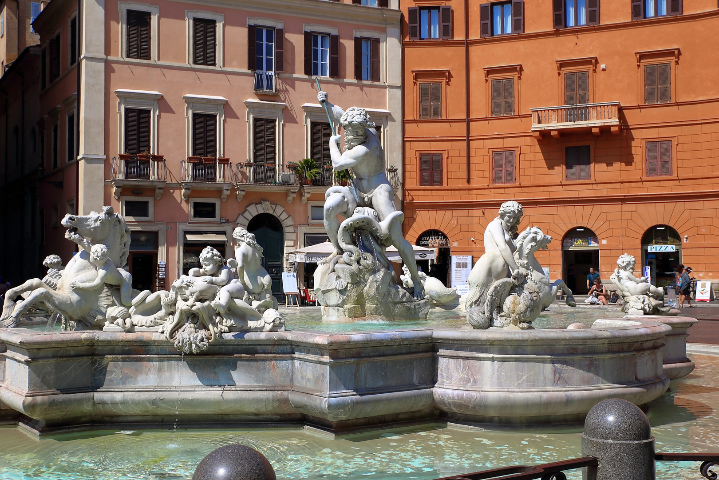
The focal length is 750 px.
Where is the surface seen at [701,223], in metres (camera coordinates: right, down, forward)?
(12.47, -0.61, 27.27)

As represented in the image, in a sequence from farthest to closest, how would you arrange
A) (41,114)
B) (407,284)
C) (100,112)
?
(41,114), (100,112), (407,284)

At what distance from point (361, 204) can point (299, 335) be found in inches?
119

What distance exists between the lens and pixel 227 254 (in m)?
27.3

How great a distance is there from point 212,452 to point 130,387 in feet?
10.3

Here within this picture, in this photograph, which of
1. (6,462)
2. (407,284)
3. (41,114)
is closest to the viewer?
(6,462)

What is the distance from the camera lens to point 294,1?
2911 centimetres

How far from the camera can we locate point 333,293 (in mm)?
7559

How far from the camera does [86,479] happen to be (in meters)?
4.29

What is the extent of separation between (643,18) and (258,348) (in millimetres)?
27194

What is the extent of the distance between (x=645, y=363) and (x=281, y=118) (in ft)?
79.7

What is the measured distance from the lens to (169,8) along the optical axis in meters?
27.5

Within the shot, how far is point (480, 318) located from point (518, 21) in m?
26.5

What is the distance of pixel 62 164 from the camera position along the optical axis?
92.5 feet

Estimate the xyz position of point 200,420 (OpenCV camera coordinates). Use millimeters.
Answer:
(-1165, 1321, 5480)

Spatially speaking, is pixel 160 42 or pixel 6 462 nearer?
pixel 6 462

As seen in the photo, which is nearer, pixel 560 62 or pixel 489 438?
pixel 489 438

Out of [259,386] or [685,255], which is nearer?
[259,386]

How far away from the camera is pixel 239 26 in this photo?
28.5 meters

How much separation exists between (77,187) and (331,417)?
23.4 meters

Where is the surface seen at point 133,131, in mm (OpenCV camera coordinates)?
(-8059, -3852, 26609)

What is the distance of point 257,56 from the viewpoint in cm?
2883

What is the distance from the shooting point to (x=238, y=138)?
28.1 m
